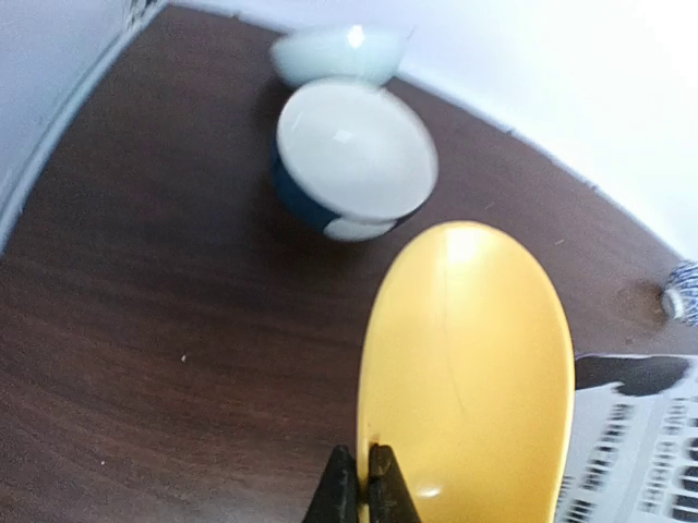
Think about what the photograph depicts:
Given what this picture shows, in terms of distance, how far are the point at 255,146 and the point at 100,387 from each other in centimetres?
19.4

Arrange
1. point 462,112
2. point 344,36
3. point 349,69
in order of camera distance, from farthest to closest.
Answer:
point 462,112 > point 349,69 > point 344,36

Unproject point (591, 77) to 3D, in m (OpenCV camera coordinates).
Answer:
(0.282, -0.237, 0.339)

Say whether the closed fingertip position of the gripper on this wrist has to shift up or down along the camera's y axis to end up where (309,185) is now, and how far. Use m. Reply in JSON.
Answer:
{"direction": "up", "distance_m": 0.103}

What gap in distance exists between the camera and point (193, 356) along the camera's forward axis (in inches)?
7.76

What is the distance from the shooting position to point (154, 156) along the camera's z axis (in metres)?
0.220

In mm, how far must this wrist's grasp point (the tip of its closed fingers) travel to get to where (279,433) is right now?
129

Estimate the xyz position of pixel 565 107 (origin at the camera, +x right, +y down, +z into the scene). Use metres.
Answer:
(0.269, -0.215, 0.391)

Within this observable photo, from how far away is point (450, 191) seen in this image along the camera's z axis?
1.044ft

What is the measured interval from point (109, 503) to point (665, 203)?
0.824 meters

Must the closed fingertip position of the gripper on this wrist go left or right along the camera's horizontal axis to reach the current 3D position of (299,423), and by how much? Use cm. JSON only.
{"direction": "left", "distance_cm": 3.7}

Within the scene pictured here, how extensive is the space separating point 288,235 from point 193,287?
2.84 inches

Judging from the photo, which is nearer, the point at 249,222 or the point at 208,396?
the point at 208,396

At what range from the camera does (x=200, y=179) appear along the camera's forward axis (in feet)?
0.753

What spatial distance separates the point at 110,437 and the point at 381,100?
27.8 centimetres

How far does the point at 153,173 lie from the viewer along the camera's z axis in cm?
21.7

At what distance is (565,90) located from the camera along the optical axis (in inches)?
14.53

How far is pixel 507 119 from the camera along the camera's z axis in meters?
0.412

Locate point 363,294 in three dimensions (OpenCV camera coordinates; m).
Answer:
(0.004, 0.015, 0.253)

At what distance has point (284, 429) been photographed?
205 mm

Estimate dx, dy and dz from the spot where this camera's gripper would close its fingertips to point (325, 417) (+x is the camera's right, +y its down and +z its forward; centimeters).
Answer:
(-2.2, 3.8, 12.5)

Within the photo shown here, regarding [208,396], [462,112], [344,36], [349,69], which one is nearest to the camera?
[208,396]

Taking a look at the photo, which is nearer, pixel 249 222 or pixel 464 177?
pixel 249 222

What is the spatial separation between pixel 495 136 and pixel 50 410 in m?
0.468

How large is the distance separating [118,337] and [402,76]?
1.163 feet

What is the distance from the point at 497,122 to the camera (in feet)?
1.284

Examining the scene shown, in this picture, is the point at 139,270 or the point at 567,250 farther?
the point at 567,250
